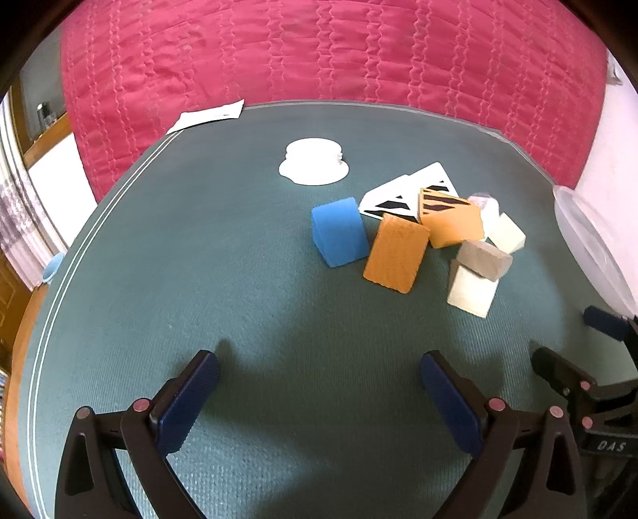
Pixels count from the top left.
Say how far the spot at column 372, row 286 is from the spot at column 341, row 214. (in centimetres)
5 cm
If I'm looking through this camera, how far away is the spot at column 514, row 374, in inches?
4 in
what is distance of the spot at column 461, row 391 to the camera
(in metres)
0.07 m
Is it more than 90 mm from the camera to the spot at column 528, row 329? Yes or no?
yes
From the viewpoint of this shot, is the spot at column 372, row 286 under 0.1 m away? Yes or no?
no
